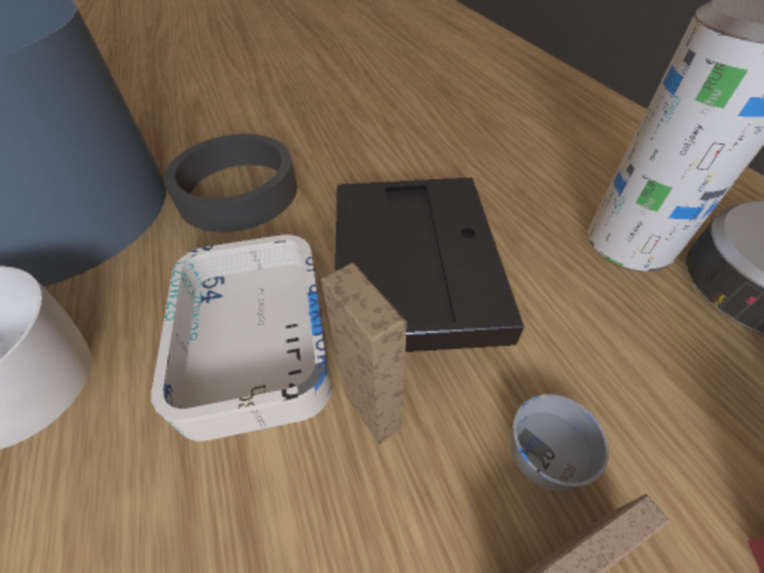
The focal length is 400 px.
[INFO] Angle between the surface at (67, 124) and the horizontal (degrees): 90
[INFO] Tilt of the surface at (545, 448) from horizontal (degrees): 0
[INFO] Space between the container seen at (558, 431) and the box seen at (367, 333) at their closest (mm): 48
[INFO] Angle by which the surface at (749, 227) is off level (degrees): 0
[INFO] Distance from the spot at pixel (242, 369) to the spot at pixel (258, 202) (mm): 121
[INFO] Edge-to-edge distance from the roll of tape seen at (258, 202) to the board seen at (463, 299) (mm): 36
